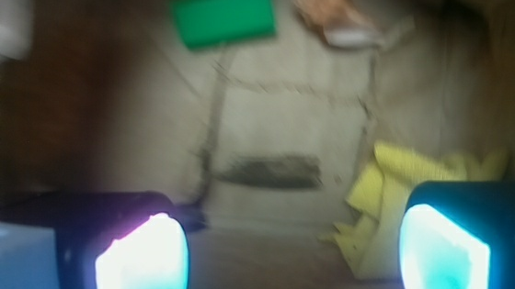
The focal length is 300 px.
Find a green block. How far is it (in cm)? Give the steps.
Pixel: (235, 13)
Edges: (174, 23), (271, 6)
Size in the image = √((271 - 174)² + (23 - 6)²) = 98 px
Actual size ≈ 6.2 cm
Depth = focal length · actual size / size in the image = 300 · 6.2 / 98 = 19.0 cm
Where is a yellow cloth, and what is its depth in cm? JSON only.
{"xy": [369, 243], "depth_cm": 19.1}
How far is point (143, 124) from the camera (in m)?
0.20
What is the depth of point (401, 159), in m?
0.17
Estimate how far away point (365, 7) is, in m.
0.20
